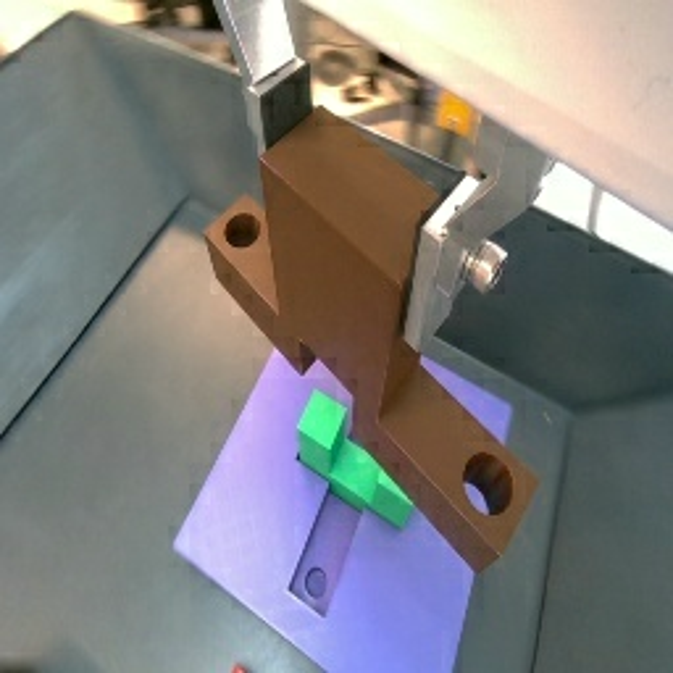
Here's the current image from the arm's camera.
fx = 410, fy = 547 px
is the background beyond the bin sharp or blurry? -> blurry
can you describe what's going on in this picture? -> a metal gripper is holding a brown block with holes at both ends above a purple board with a green piece on it, inside a grey bin.
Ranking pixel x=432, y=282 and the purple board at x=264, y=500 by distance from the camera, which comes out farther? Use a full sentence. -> As for pixel x=432, y=282 and the purple board at x=264, y=500, the farther away is the purple board at x=264, y=500.
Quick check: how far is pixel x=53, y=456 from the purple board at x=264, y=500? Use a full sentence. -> In the real scene, pixel x=53, y=456 and the purple board at x=264, y=500 are separated by 239 mm, point to point.
